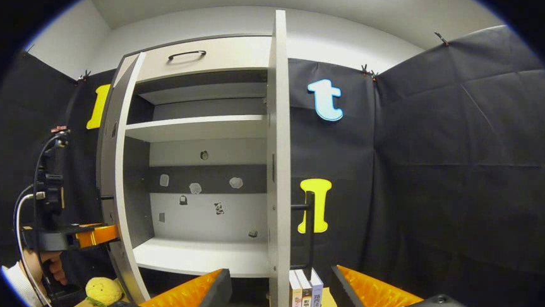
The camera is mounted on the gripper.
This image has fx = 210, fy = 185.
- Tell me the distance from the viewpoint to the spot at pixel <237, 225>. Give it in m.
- around 0.731 metres
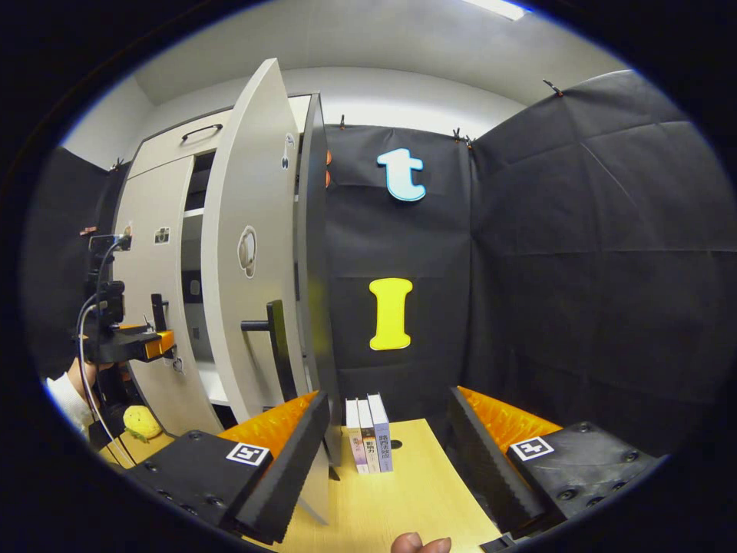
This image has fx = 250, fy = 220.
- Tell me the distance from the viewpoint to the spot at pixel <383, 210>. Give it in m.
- around 0.918 metres
